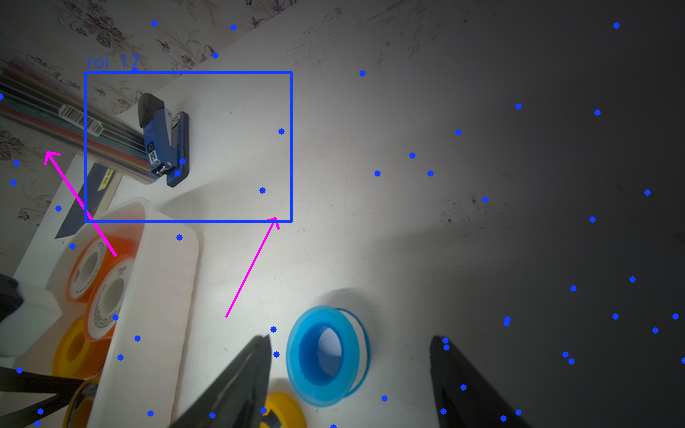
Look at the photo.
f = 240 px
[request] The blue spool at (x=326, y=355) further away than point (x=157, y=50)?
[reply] Nope.
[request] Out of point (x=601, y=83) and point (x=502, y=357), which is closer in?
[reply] point (x=502, y=357)
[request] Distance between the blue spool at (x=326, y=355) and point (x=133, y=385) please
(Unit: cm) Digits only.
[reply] 15.1
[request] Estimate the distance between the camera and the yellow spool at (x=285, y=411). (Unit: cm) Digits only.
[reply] 16.2
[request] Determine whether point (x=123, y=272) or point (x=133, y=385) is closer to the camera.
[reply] point (x=133, y=385)
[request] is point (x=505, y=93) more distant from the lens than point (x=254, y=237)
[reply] Nope.
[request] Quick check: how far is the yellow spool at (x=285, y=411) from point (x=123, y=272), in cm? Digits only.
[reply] 20.4
